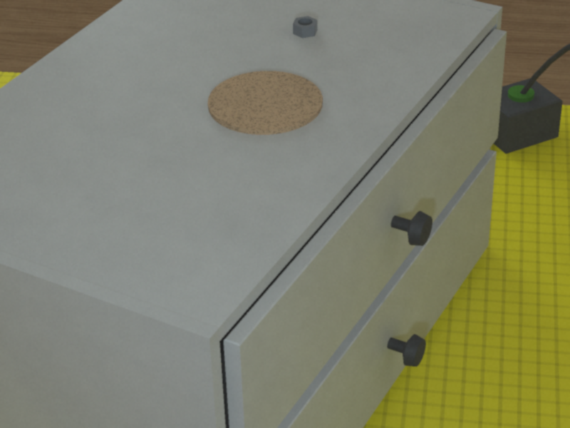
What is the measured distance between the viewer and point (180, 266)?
2.859ft

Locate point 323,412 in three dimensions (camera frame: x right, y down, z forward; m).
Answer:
(0.030, 0.152, 0.999)

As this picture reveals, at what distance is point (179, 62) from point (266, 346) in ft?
1.060

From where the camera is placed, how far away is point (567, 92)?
9.387 ft

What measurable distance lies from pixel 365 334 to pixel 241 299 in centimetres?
21.8

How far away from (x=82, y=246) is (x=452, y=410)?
0.396 meters

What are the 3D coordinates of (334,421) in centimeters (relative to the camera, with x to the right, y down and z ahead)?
(3.9, 16.3, 102.7)

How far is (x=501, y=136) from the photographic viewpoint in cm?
144.0

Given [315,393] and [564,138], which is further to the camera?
[564,138]

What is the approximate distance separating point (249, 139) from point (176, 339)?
0.220m

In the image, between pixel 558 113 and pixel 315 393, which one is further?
pixel 558 113

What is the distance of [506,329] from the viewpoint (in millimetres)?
1211

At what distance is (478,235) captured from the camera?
125.1 cm

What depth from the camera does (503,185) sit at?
139.8 cm

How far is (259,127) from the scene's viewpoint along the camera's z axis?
1.002 meters

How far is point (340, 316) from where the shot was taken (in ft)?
3.195

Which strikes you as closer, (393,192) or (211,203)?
(211,203)
